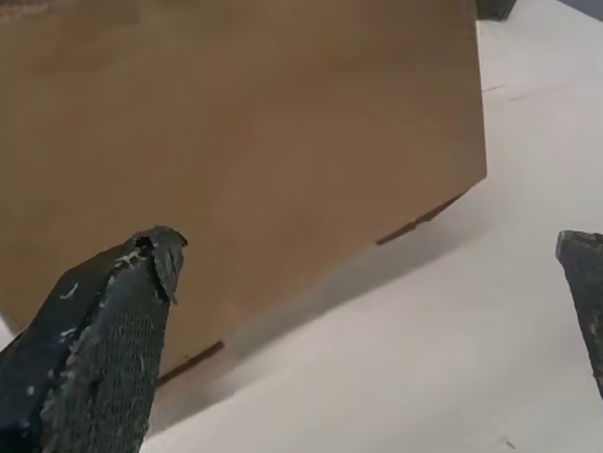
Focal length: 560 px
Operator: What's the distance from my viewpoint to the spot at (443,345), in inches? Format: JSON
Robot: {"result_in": 11}
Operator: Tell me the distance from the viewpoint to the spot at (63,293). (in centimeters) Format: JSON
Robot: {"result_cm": 7}
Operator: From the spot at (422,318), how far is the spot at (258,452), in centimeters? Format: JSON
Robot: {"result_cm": 11}
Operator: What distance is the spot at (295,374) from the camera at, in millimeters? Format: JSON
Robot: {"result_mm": 266}
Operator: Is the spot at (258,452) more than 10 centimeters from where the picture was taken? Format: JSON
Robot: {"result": true}
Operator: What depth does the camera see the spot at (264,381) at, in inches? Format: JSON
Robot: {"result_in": 10}
